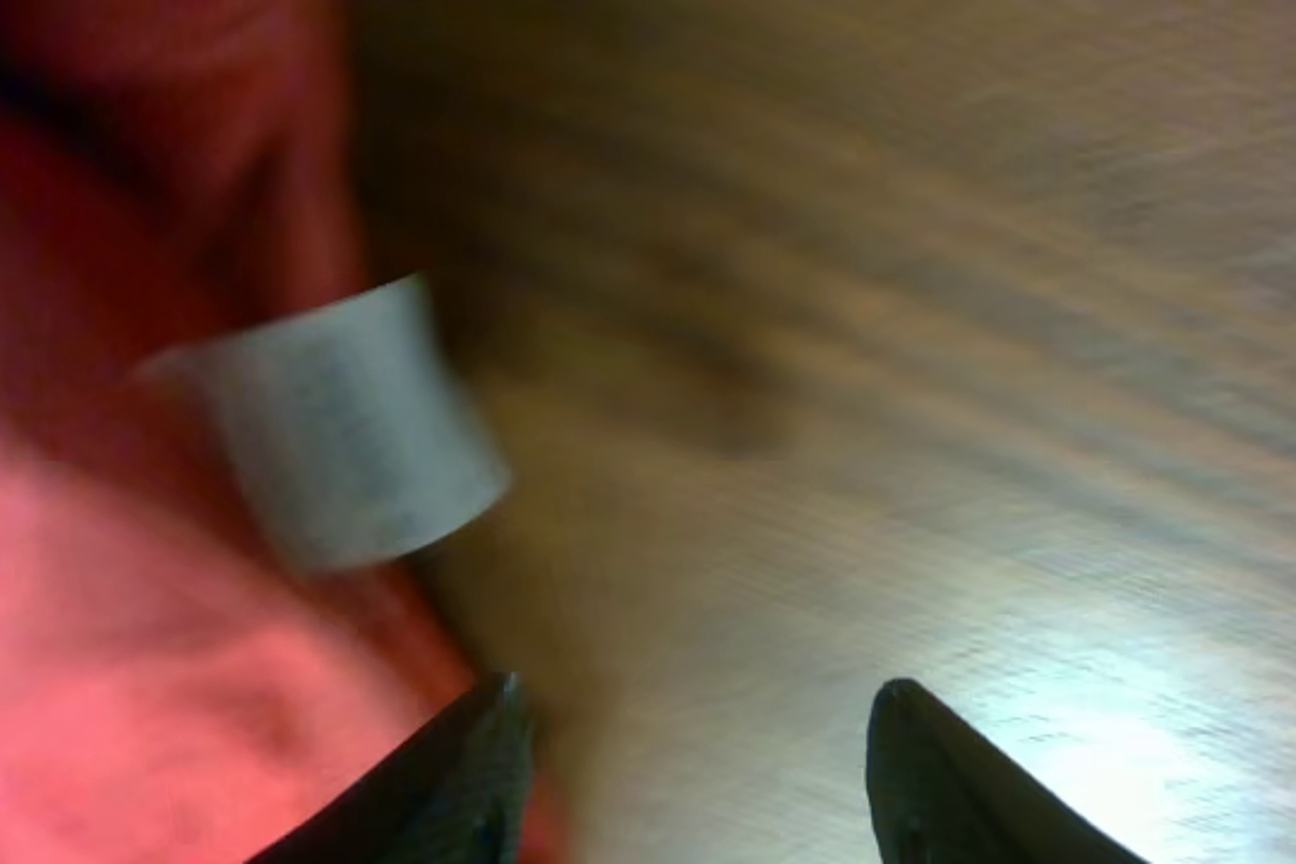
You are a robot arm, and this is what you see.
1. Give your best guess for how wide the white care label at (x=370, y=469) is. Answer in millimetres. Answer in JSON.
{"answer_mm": 36}
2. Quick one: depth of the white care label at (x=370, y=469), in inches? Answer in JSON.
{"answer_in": 5.0}
